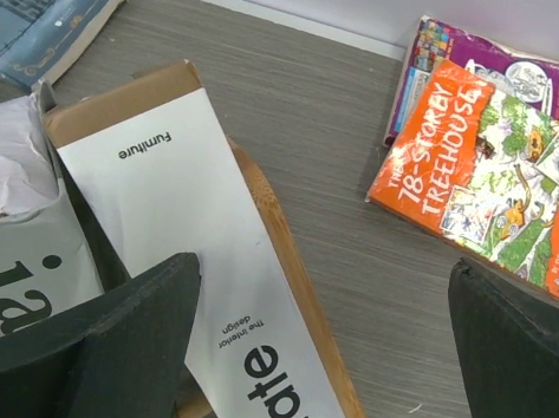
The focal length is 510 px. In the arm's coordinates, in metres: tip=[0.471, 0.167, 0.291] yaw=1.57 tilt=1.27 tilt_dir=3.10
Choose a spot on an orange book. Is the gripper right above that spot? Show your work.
Orange book: at (494, 176)
Where the gripper would land: (281, 359)
Offset right in the picture ~ 0.168 m
Offset up in the picture ~ 0.142 m
Picture right, in the arm's axes = (cos(yaw), sin(yaw)) = (cos(1.57), sin(1.57)) = (0.001, 1.000)
Picture up, in the arm's axes = (-sin(yaw), cos(yaw)) = (-1.000, 0.001)
Move = offset right * picture right + offset up * picture up = 0.168 * (0.001, 1.000) + 0.142 * (-1.000, 0.001) = (-0.142, 0.168) m
Goal = tip + move = (0.471, 0.167) + (-0.142, 0.168) = (0.329, 0.335) m
Distance to move = sqrt((-0.142)**2 + 0.168**2) = 0.220 m
Lined up (within 0.02 m)? 0.220 >= 0.02, so no
